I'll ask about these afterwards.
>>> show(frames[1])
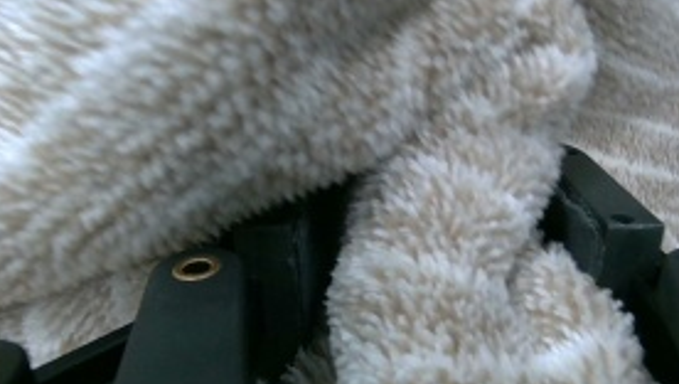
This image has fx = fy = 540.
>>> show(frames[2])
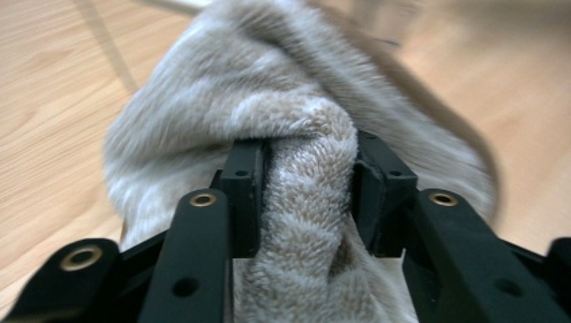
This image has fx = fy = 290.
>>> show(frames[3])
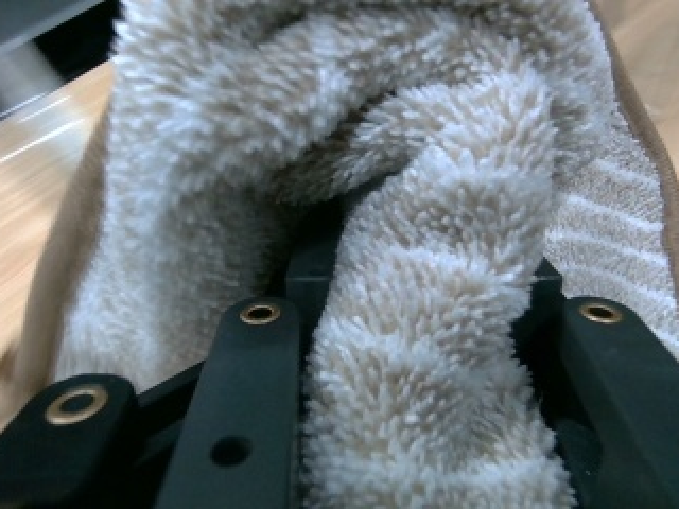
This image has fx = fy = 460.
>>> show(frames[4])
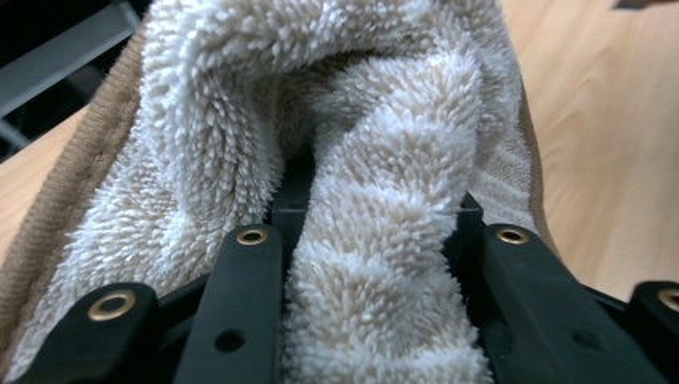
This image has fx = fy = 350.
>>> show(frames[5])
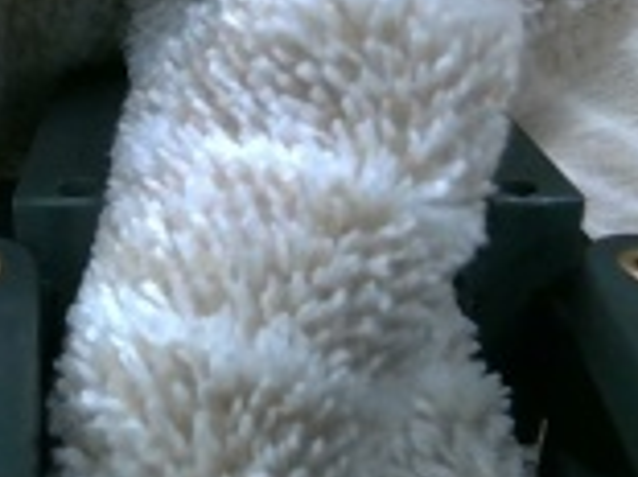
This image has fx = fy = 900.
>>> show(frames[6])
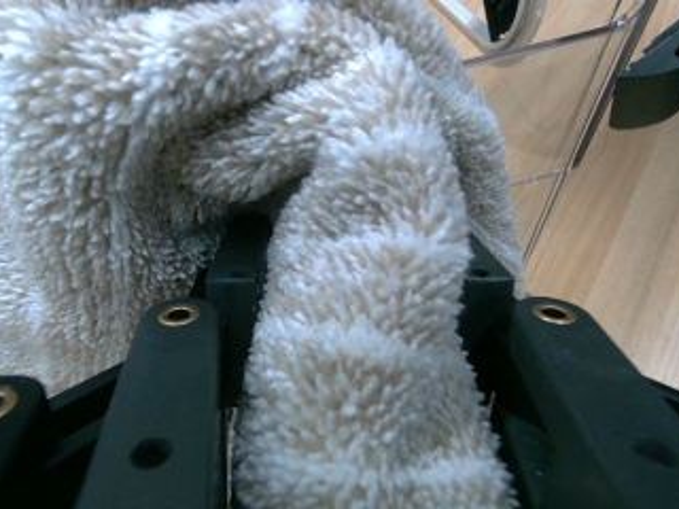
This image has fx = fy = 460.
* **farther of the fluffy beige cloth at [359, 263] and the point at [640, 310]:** The point at [640, 310]
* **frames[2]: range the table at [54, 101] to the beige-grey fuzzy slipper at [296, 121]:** 0.23 meters
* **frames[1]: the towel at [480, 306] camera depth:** 0.06 meters
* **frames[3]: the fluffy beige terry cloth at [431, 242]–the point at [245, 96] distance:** 0.04 meters
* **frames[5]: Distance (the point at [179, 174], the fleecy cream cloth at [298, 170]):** 0.01 meters
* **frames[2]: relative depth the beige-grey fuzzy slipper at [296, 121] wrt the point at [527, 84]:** -0.14 meters
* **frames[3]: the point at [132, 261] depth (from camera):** 0.09 meters
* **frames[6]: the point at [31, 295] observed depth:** 0.09 meters
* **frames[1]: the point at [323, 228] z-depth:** 0.08 meters
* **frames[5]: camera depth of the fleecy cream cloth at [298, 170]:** 0.07 meters
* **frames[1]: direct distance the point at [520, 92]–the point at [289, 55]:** 0.03 meters
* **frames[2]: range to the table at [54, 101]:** 0.22 meters
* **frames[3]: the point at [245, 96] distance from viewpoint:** 0.07 meters
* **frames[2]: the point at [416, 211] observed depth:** 0.07 meters
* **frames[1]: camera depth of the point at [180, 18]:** 0.07 meters
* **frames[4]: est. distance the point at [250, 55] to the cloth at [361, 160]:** 0.03 meters
